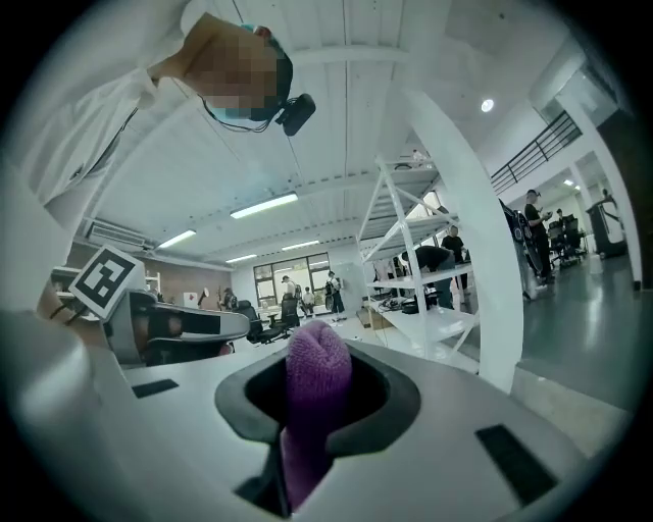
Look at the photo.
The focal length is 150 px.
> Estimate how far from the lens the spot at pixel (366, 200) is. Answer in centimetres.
341.8cm, roughly.
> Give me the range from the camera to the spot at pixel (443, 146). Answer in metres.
Estimated at 0.775m.
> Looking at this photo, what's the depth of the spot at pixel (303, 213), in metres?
3.552m.
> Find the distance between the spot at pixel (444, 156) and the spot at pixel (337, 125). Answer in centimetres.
approx 130.0cm
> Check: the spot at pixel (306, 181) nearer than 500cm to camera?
Yes
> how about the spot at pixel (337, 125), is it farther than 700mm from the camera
Yes
